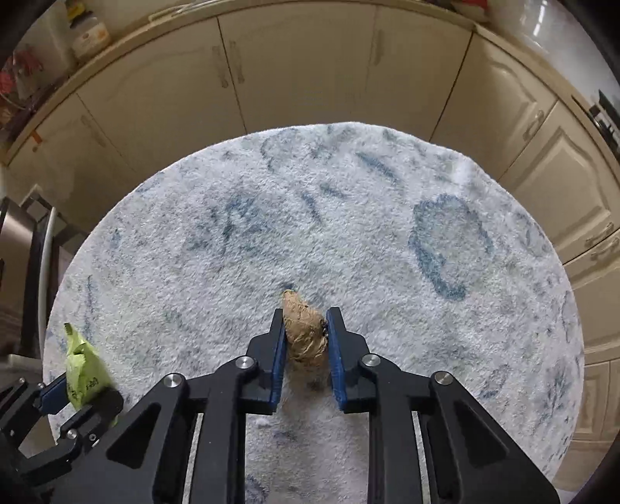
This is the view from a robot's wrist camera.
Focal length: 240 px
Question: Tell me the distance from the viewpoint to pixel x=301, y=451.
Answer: ~10.0 cm

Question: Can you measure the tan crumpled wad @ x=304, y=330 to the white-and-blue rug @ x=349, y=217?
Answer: ~7.8 cm

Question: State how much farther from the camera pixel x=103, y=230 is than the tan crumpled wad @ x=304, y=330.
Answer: ~5.1 cm

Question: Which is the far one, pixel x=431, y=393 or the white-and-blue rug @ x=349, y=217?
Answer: The white-and-blue rug @ x=349, y=217

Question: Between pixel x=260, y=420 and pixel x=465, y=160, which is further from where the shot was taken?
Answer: Pixel x=465, y=160

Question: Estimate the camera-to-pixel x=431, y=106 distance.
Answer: ~77.2 cm

